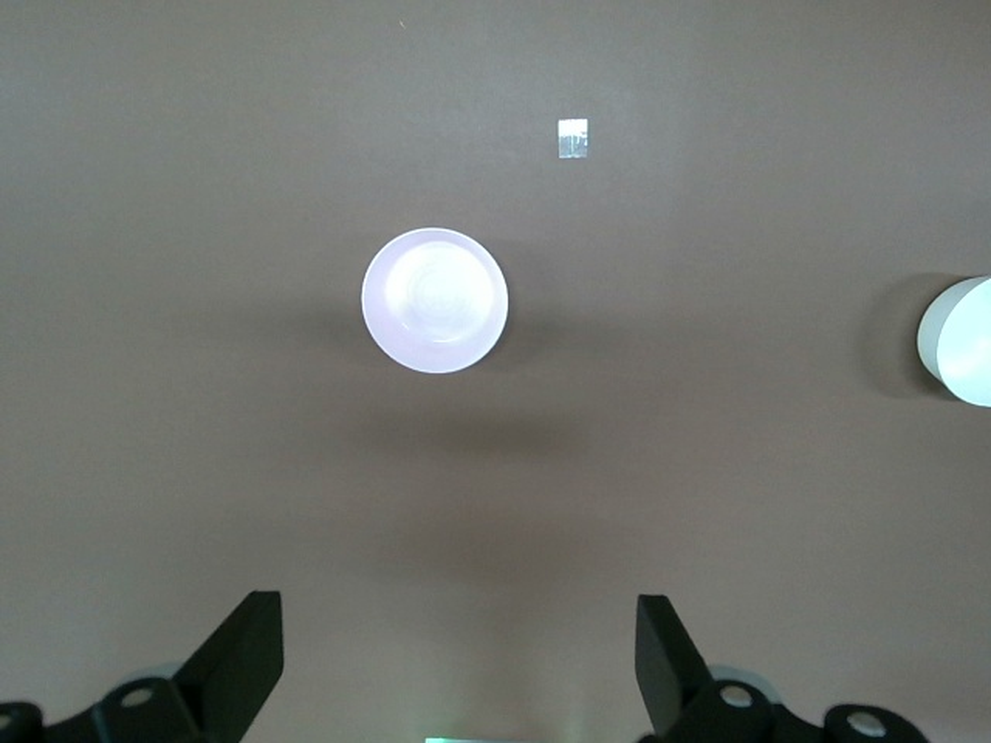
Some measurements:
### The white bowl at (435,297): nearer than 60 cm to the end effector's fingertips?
Yes

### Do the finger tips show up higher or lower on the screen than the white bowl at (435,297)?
Lower

